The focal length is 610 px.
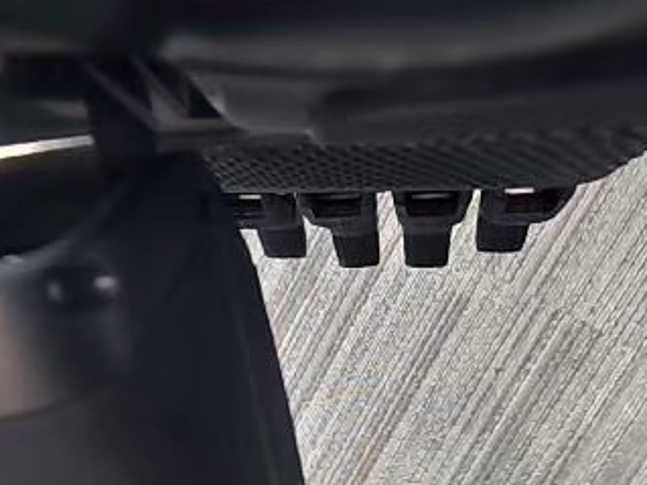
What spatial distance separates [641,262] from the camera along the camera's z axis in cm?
53.1

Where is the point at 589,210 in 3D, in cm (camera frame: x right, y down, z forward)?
(24.6, -3.0, 56.1)

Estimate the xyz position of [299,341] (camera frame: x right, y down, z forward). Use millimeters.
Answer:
(-25, 108, 655)

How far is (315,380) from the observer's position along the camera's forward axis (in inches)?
25.06

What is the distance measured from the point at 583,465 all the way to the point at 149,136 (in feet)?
1.835

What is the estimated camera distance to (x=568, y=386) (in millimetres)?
531

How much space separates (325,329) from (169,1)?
2.016ft

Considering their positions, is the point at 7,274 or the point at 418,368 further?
the point at 418,368

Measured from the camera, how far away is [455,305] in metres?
0.592

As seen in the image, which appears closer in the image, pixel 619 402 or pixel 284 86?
pixel 284 86

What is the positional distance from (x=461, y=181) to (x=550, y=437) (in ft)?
1.702

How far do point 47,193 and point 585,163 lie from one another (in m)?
0.061

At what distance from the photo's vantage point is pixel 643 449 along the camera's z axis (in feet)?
1.618

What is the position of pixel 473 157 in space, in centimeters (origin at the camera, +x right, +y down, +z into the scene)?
(1.8, -1.0, 7.3)

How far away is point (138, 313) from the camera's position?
47 mm

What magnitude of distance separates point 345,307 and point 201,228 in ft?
1.936

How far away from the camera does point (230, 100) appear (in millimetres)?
49

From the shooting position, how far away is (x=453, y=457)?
0.558 meters

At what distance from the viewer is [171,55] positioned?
44 mm

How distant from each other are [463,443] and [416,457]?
4.9 centimetres

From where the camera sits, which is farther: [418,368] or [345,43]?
[418,368]
